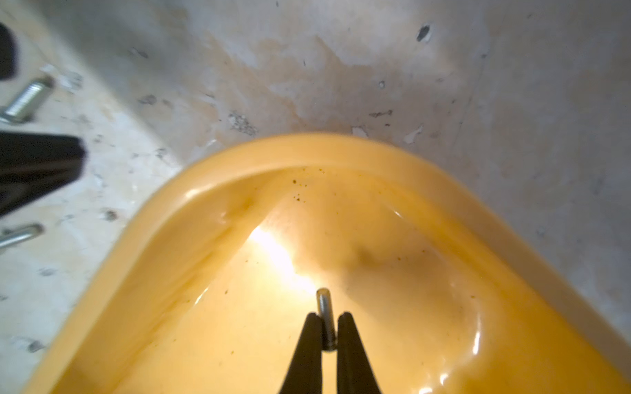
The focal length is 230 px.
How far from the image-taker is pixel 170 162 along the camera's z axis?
0.357 ft

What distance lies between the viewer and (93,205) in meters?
0.11

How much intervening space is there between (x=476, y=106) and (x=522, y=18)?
0.03m

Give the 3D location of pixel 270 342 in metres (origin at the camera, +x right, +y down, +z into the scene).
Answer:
(-0.025, 0.076, 0.130)

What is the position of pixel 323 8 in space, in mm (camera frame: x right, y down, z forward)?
(3, -71, 93)

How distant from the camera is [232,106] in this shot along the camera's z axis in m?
0.10

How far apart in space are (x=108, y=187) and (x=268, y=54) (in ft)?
0.32

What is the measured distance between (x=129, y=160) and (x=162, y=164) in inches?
0.61

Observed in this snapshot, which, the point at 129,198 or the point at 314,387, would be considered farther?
the point at 129,198

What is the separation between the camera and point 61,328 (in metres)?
0.13

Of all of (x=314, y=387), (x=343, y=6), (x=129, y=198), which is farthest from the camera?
(x=129, y=198)

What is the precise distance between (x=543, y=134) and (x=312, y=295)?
5.07 inches

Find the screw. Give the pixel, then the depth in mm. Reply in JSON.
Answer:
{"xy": [323, 300], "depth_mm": 102}

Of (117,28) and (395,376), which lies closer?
(117,28)

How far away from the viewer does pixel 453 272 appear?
117mm

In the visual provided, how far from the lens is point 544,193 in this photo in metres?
0.11

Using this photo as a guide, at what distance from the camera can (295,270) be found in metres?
0.12

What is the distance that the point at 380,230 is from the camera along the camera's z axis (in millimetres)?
113
